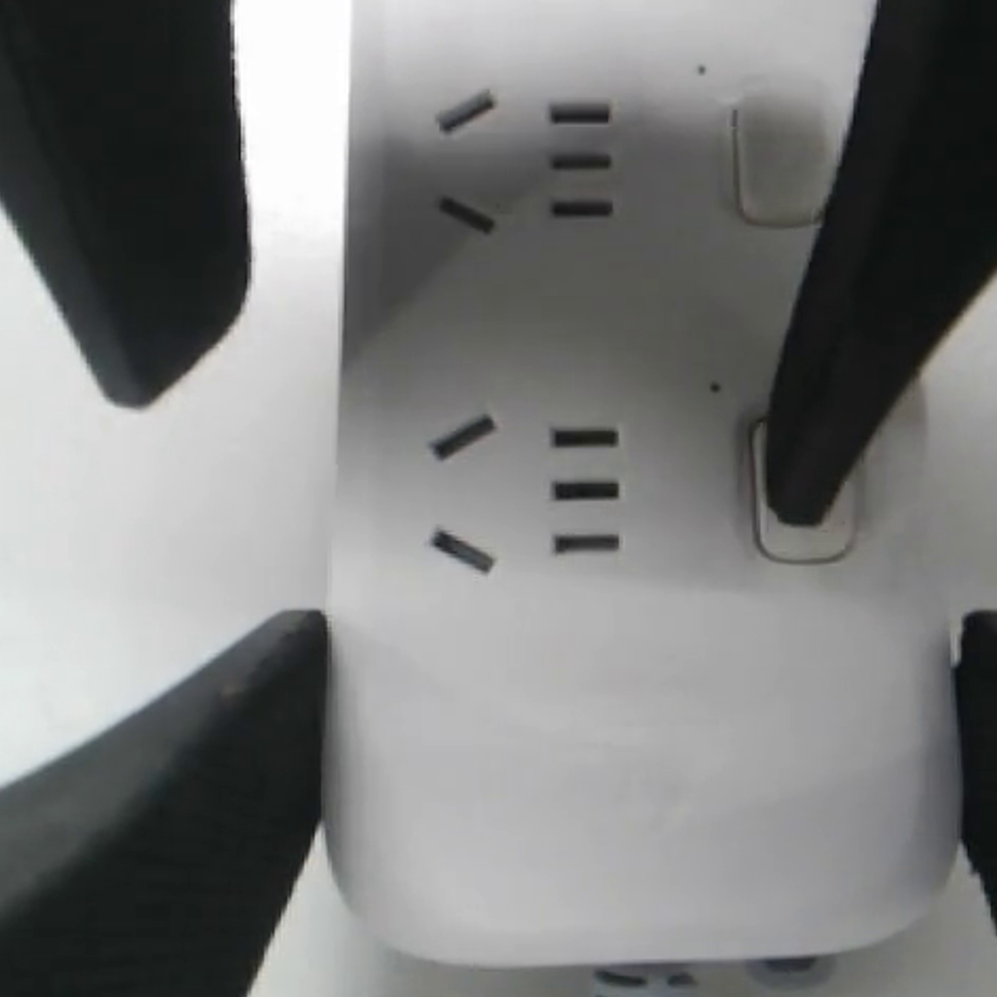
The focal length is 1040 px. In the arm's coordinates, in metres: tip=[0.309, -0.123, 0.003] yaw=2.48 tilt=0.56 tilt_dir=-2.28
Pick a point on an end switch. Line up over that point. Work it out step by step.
End switch: pixel (807, 535)
Spot straight below the gripper: (652, 728)
Offset right in the image ≈ 0.018 m
Offset up in the image ≈ 0.021 m
Image right, in the arm's axes = (cos(yaw), sin(yaw)) = (cos(2.48), sin(2.48)) = (-0.789, 0.614)
Image up, in the arm's axes = (-sin(yaw), cos(yaw)) = (-0.614, -0.789)
Move = offset right × image right + offset up × image up = 0.018 × (-0.789, 0.614) + 0.021 × (-0.614, -0.789) = (-0.027, -0.006) m
Target = tip + move = (0.309, -0.123) + (-0.027, -0.006) = (0.282, -0.129) m
Distance to move = √((-0.027)² + (-0.006)²) = 0.028 m
Lined up to begin with (within 0.02 m)? 0.028 ≥ 0.02, so no
